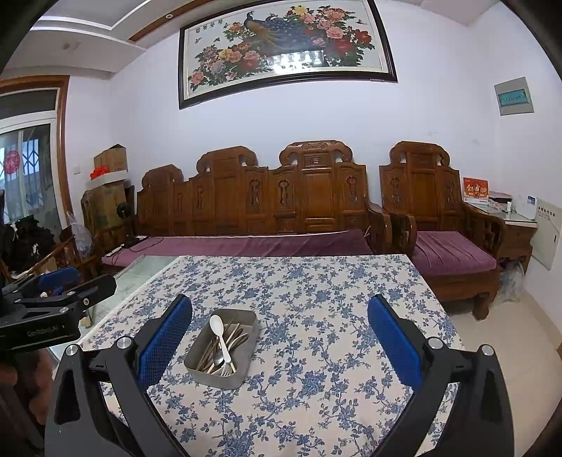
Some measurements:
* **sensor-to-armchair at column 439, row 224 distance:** 1281 mm.
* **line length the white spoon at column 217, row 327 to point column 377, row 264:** 615 mm.
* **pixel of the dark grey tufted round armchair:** No dark grey tufted round armchair visible.
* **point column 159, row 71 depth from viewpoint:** 1437 mm.
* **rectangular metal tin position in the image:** column 246, row 354
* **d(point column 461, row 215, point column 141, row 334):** 1838 mm.
